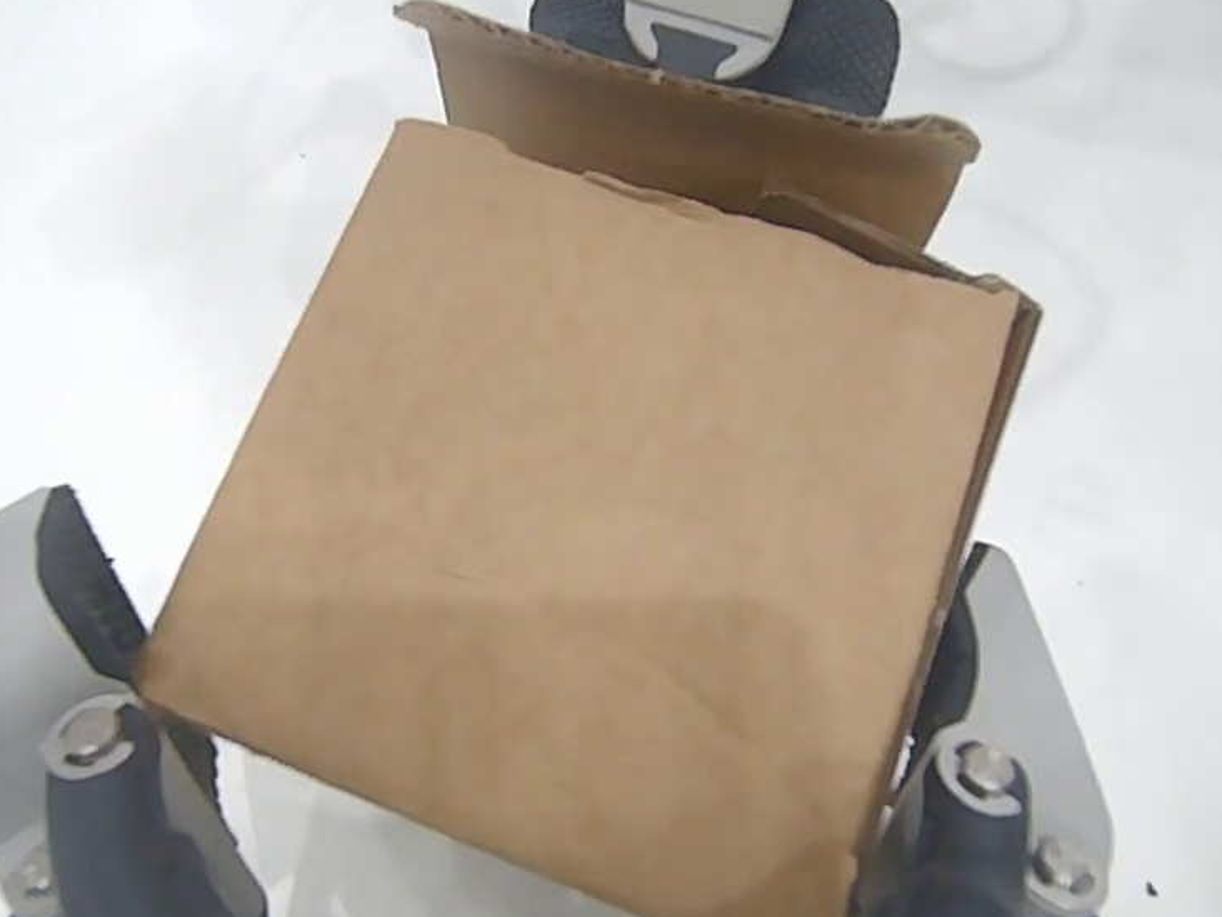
What's the carton's width?
8.7 cm
